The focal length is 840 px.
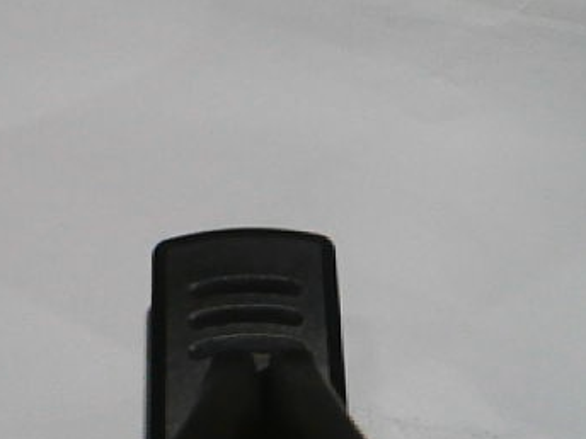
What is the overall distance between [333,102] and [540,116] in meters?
0.055

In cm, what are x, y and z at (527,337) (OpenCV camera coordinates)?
(5.6, 2.8, 20.4)

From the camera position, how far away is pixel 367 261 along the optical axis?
21.1 centimetres

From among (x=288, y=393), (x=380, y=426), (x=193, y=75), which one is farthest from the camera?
(x=193, y=75)

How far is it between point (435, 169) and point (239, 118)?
5.4cm

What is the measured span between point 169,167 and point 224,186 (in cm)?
1.6

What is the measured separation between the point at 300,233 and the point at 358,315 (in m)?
0.051

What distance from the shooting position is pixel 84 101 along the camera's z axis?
0.228m

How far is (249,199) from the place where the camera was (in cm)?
21.7

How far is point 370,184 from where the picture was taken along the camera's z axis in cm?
21.9

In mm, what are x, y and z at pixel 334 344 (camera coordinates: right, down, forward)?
(8, 23, 153)

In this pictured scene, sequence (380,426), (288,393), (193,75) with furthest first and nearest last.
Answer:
(193,75)
(380,426)
(288,393)

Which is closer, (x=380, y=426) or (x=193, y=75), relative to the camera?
(x=380, y=426)

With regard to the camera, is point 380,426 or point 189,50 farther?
point 189,50

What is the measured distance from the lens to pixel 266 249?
159 millimetres

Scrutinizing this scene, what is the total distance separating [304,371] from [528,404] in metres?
0.104

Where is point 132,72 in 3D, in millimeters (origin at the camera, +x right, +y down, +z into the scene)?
(-45, -41, 232)

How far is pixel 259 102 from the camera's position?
230 mm

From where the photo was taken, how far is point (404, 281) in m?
0.209

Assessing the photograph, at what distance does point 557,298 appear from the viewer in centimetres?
20.8

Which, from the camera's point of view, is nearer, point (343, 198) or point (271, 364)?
point (271, 364)

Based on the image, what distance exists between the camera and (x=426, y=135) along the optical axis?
8.85 inches

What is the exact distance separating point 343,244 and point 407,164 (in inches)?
1.12
